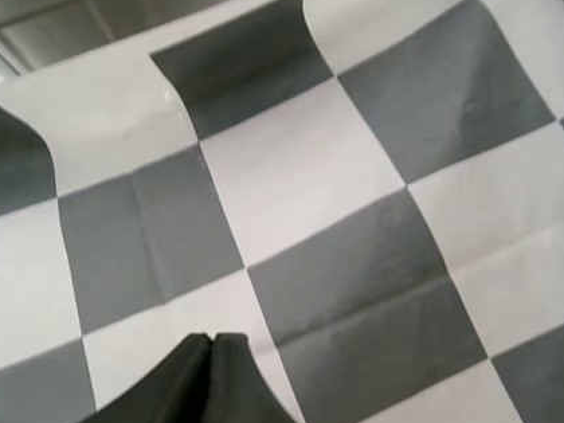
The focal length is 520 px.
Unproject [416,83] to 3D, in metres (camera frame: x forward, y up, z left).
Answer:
(0.505, 0.124, -0.130)

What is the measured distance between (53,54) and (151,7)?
0.508m

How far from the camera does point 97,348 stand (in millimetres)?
444

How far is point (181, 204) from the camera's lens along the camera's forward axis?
0.503 metres

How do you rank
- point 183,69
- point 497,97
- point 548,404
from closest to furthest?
point 548,404, point 497,97, point 183,69

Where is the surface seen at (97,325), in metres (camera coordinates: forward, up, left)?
(0.454, -0.100, 0.162)

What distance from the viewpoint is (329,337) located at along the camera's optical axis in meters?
0.420

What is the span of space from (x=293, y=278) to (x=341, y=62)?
238 millimetres

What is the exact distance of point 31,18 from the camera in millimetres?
2159

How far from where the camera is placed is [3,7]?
81.01 inches

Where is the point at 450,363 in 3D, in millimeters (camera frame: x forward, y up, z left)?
(421, -123, -136)

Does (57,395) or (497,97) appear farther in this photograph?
(497,97)

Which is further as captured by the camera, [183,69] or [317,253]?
[183,69]

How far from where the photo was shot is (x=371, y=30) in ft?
1.786

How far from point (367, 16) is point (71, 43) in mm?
2206

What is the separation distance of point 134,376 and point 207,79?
309 mm

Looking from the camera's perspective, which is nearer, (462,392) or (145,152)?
(462,392)

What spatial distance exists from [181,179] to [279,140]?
0.105m

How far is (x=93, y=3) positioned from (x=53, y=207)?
2.016 metres

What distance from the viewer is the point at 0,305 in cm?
47.2

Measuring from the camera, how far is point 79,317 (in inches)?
18.10

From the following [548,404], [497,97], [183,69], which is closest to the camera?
[548,404]

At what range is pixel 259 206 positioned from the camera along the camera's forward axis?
1.593 ft
